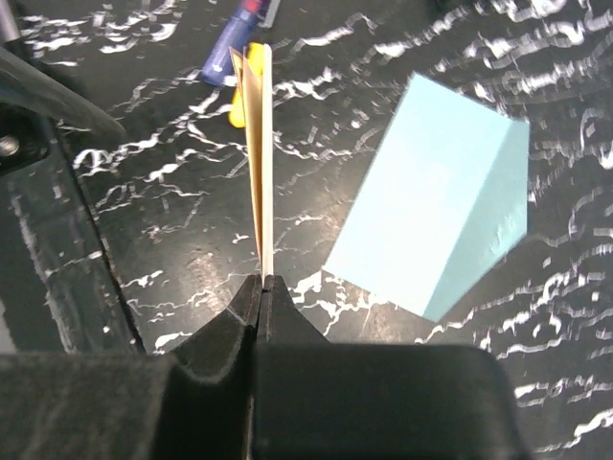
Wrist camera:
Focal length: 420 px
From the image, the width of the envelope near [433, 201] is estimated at 162mm.
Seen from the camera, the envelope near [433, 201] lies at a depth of 417mm.
